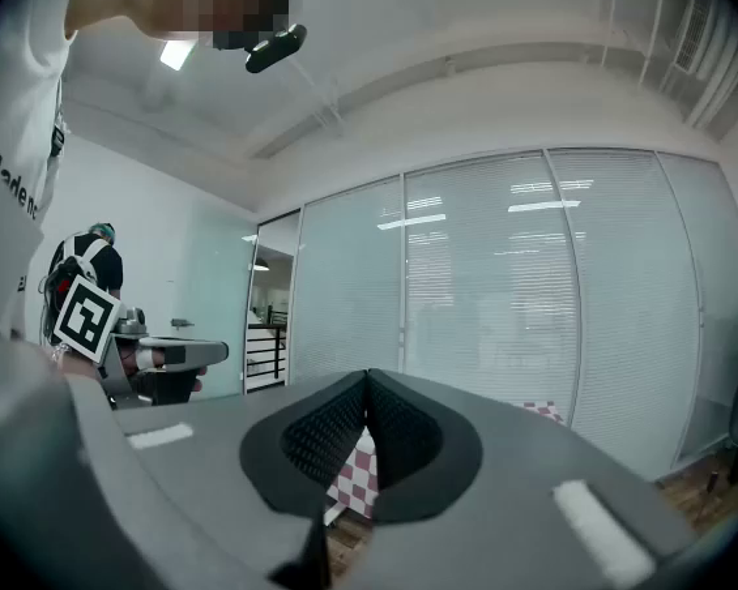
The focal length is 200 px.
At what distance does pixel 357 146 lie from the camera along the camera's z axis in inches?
66.77

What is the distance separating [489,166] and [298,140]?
8.319ft

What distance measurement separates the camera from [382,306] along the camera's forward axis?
143.4cm

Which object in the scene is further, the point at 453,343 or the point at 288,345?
the point at 288,345

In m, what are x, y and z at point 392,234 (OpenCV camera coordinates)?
(0.178, -0.460, 1.445)

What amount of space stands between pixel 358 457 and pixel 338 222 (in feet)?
5.549

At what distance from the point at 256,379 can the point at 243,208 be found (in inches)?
99.13

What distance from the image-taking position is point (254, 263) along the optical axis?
8.115 feet

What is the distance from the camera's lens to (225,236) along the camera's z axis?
2.115 meters

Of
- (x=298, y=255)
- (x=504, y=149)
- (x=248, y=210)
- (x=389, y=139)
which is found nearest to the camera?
(x=504, y=149)

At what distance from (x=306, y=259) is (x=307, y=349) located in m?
0.857

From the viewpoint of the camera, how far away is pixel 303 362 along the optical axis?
5.773ft

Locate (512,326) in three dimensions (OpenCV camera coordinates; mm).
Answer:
(848, 203, 1022)

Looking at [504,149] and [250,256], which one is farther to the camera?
[250,256]

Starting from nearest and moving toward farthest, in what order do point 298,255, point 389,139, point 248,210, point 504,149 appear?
point 504,149
point 389,139
point 298,255
point 248,210

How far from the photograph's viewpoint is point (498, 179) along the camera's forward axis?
3.595 feet

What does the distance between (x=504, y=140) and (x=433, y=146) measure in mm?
568

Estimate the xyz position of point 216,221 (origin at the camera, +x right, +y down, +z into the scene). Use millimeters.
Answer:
(-1895, -876, 1987)

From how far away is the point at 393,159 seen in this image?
148.3 cm

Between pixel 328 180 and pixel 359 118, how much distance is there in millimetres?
869

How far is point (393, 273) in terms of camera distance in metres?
1.412

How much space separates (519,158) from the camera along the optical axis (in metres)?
1.013

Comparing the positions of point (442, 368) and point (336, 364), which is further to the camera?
point (336, 364)
